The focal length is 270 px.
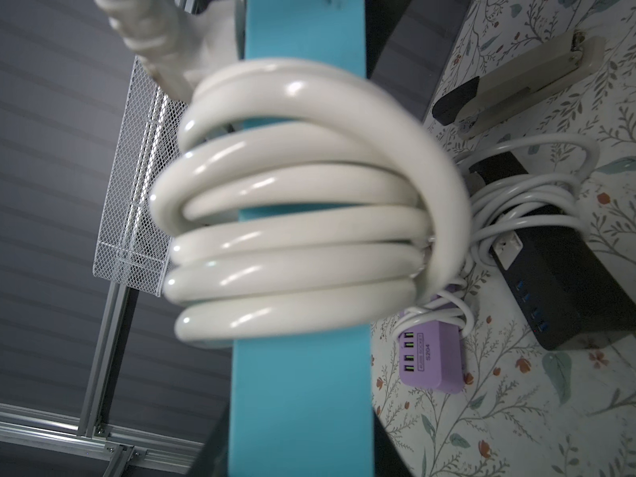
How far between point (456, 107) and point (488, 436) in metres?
0.321

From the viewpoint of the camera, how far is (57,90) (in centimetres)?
41.8

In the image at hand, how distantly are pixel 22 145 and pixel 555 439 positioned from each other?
77.7cm

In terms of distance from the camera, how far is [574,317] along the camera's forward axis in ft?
0.573

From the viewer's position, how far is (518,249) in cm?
21.0

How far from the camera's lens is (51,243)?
47.3 centimetres

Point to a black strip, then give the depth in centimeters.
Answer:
[558,289], 18.4 centimeters

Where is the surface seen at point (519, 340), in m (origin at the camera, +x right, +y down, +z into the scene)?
(0.170, 0.082, 0.244)

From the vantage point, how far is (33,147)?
0.430 metres

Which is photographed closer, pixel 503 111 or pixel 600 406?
pixel 600 406

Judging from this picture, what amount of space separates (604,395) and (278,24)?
0.884ft

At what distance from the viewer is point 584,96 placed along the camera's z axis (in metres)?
0.257

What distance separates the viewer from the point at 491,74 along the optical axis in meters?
0.306

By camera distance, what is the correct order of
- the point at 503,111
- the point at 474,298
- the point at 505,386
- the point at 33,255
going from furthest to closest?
the point at 33,255 → the point at 503,111 → the point at 474,298 → the point at 505,386

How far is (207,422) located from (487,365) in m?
0.649

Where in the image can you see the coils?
(299,248)

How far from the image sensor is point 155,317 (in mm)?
548

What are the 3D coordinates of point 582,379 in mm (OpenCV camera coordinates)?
(180, 91, 199)

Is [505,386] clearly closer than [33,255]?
Yes
